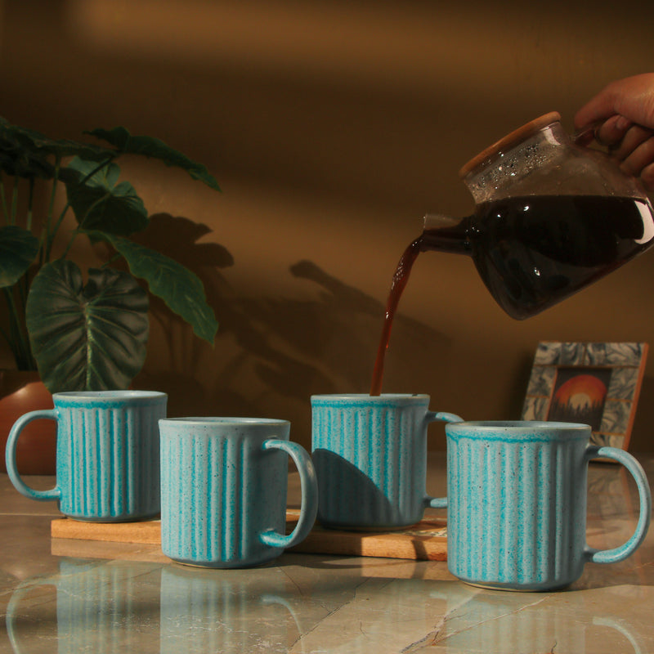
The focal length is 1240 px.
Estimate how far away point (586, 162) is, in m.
0.871
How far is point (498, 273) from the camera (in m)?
0.863
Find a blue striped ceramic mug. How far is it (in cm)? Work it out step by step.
Position in the image: (100, 454)
Edge pixels: (19, 490), (164, 417)
Apparent size = sqrt((164 - 19)^2 + (490 - 417)^2) = 162 px
Real size: about 12.0 cm
Distance from the camera = focal length * real size / apparent size = 1240 * 12.0 / 162 = 91.9 cm
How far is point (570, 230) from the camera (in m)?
0.843
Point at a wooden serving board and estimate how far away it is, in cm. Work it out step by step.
Position in the image: (315, 542)
Edge pixels: (51, 529), (446, 542)
Apparent size = sqrt((446 - 51)^2 + (542 - 529)^2) = 395 px
Real size: about 28.1 cm
Distance from the camera = focal length * real size / apparent size = 1240 * 28.1 / 395 = 88.2 cm
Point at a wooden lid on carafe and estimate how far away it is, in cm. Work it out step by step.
Position in the image: (510, 141)
Edge pixels: (459, 172), (557, 112)
Apparent size = sqrt((557 - 459)^2 + (172 - 112)^2) = 115 px
Real size: about 8.0 cm
Distance from the camera = focal length * real size / apparent size = 1240 * 8.0 / 115 = 86.3 cm
